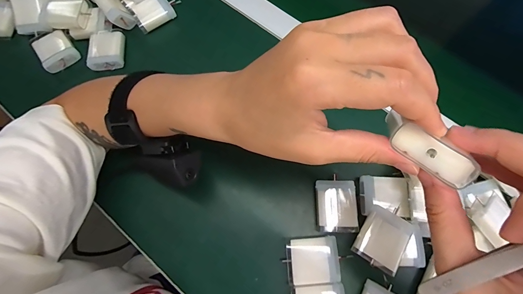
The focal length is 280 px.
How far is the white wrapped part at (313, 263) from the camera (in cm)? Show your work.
Endpoints: (287, 262), (338, 257)
Actual span ≈ 5.2 cm
Span in the image = √((338 - 287)² + (262 - 257)²) = 51 px
Distance from the camera = focal length · actual span / span in the image = 280 · 5.2 / 51 = 28.5 cm
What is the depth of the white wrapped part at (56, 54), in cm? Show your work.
Endpoints: (47, 34), (65, 68)
Actual span ≈ 5.2 cm
Span in the image = √((65 - 47)² + (68 - 34)²) = 38 px
Distance from the camera = focal length · actual span / span in the image = 280 · 5.2 / 38 = 38.3 cm
